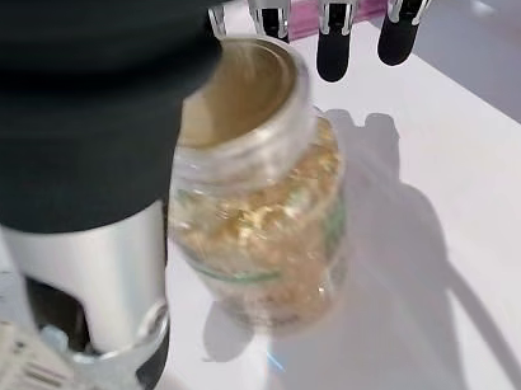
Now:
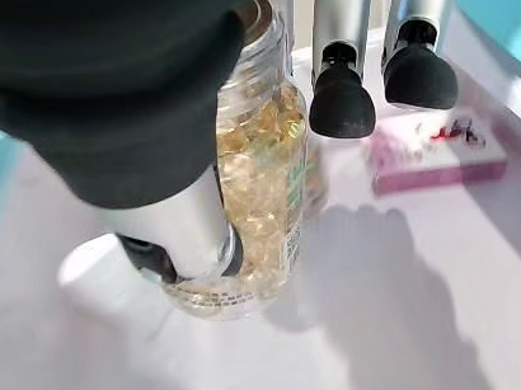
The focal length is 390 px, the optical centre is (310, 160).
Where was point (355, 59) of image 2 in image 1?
moved
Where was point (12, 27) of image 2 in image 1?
on the gripper
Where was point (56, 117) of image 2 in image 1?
on the gripper
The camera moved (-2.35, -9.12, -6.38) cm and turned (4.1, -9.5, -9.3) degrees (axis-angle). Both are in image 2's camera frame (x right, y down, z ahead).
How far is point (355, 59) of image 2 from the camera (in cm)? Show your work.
Same point in image 1: it moved, so can't triangulate
Estimated depth: about 13.1 cm
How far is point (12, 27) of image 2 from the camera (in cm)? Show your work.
Same point in image 1: it moves with the camera, so can't triangulate
Estimated depth: about 4.0 cm
